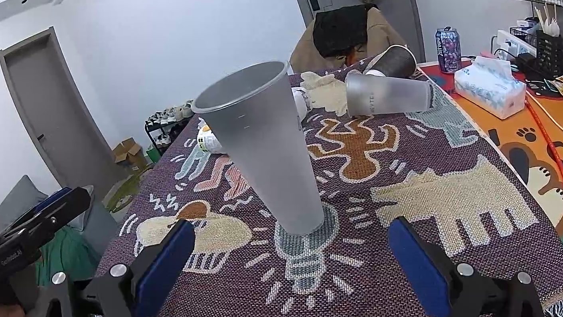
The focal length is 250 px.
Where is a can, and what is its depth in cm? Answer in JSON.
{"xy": [449, 48], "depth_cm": 46.6}
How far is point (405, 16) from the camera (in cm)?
154.4
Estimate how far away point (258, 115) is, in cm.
17.4
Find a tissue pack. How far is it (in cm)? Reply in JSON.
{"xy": [486, 83], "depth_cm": 32.7}
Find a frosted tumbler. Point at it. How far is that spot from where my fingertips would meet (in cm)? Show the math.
Where the fingertips would meet: at (292, 216), depth ≈ 12.9 cm
Frosted tumbler: at (249, 110), depth ≈ 16.8 cm
Ahead = object depth - fingertip depth = 16.8 - 12.9 = 3.9 cm
Right of the fingertips ≈ -2.9 cm
Down from the fingertips ≈ -6.3 cm
Straight-line distance = √(ahead² + right² + down²) = √(3.9² + (-2.9)² + (-6.3)²) = 8.0 cm
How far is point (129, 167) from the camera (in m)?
2.42
